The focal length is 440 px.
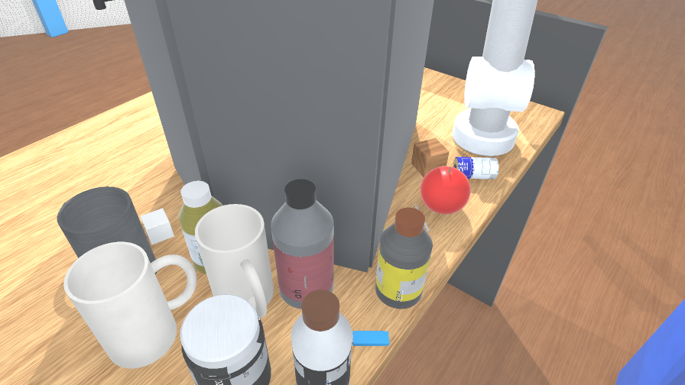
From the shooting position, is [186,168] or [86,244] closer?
[86,244]

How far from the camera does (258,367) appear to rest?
1.277 feet

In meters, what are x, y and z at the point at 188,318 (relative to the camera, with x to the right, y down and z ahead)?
(-0.133, 0.109, 0.378)

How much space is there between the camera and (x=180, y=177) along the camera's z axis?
668 mm

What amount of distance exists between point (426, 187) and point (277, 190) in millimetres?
213

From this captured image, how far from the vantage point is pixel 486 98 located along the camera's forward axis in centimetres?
67.0

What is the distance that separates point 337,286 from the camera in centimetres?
52.6

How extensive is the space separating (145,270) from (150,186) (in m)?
0.293

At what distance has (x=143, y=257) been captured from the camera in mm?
420

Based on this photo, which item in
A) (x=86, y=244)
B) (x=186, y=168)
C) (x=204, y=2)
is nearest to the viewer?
(x=204, y=2)

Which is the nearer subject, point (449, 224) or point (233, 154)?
point (233, 154)

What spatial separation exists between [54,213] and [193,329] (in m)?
0.377

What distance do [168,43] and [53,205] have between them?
14.33 inches

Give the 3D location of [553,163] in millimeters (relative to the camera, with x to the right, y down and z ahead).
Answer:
(848, -115, 1761)

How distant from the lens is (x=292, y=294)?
0.487 meters

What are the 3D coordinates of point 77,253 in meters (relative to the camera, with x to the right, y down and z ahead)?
(-0.280, 0.064, 0.464)

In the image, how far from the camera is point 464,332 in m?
1.189

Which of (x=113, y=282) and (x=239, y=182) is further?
(x=239, y=182)

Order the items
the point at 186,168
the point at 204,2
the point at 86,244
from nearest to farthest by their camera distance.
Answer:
the point at 204,2, the point at 86,244, the point at 186,168

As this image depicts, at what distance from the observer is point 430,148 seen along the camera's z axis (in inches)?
26.55

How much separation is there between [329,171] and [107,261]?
236mm

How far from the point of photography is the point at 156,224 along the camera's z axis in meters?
0.558

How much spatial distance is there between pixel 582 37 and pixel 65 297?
864 millimetres
